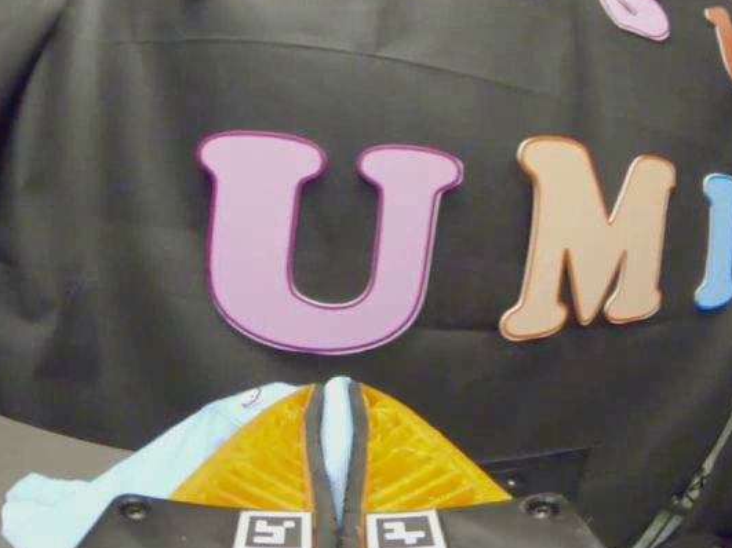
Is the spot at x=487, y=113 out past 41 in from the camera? nope
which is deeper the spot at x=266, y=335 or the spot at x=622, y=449 the spot at x=622, y=449
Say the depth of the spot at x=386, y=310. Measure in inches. roughly 21.2 in
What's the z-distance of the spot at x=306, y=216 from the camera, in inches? roughly 20.1 in
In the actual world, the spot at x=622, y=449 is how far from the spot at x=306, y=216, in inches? roughly 27.3 in
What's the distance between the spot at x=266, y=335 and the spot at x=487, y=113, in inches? roughly 16.5 in
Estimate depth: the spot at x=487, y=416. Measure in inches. roughly 23.0 in
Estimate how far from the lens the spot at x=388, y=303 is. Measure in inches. roughly 21.2 in
